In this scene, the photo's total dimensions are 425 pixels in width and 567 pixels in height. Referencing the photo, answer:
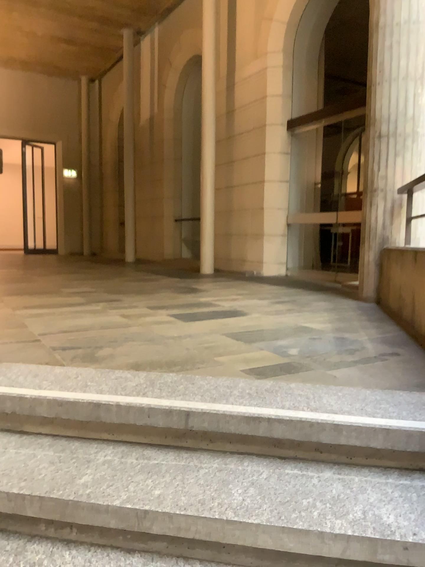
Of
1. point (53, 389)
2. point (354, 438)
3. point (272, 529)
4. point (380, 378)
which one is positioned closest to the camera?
point (272, 529)

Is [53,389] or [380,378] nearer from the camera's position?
[53,389]

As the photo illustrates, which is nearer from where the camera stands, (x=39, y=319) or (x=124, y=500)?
(x=124, y=500)

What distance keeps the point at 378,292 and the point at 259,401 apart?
2.43 metres

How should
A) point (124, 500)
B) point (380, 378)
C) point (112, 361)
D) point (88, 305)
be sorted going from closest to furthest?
point (124, 500)
point (380, 378)
point (112, 361)
point (88, 305)

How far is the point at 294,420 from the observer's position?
4.79 ft

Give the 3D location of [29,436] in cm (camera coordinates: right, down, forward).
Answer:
(-64, 56, 166)

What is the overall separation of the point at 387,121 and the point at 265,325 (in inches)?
81.7

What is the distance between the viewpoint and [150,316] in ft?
10.4

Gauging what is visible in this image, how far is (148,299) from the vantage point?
13.0 feet

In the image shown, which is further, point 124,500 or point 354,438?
point 354,438

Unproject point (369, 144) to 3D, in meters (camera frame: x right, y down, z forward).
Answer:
(1.30, -1.10, 3.91)

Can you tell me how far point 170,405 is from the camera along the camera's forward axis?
5.12 feet

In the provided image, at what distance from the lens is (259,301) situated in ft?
12.8

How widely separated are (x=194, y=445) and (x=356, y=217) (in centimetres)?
331

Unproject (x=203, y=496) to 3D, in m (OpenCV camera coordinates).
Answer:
(-0.02, 0.59, 1.28)

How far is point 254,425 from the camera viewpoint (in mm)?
1492

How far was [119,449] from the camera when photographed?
1.54 meters

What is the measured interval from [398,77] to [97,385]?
11.1ft

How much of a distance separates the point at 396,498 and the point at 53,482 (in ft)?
3.12

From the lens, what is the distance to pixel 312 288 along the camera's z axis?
4.80m

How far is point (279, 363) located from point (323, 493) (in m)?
0.80

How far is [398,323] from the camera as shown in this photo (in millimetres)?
3021
